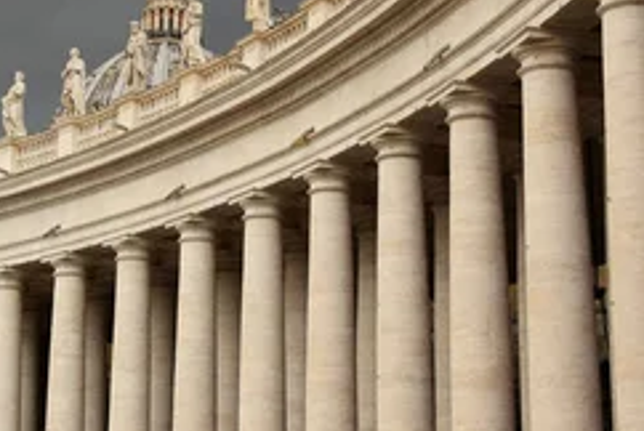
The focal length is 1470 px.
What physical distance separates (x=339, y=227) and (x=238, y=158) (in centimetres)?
671

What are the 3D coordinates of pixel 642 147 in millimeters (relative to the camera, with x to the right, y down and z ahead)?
(5980, -1293, 28162)

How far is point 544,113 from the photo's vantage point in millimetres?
32421

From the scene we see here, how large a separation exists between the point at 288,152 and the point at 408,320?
8813 millimetres

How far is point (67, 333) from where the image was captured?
189 ft

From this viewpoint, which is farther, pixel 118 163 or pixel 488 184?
pixel 118 163

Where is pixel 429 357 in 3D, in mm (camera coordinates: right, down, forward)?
(2822, 3742, 39861)

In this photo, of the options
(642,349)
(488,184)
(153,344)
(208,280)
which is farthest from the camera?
(153,344)

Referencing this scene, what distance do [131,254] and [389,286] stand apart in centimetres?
1774

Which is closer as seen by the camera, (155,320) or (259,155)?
(259,155)

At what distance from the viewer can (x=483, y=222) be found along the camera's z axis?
35.7 m

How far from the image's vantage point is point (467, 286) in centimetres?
3558

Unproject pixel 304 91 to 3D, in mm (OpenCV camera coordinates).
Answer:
(-525, -3764, 44828)

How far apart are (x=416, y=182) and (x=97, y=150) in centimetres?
1966

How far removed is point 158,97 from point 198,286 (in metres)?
9.91

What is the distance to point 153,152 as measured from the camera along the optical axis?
53.7 meters

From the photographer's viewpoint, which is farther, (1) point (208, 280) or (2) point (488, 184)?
(1) point (208, 280)

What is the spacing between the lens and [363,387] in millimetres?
50164

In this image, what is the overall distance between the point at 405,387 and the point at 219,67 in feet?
59.7

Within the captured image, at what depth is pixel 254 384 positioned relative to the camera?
46847 mm

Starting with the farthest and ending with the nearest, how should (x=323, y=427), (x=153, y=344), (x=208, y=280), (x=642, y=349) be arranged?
(x=153, y=344)
(x=208, y=280)
(x=323, y=427)
(x=642, y=349)

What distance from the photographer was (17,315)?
61.6 metres

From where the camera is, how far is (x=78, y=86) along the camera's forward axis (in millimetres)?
63655
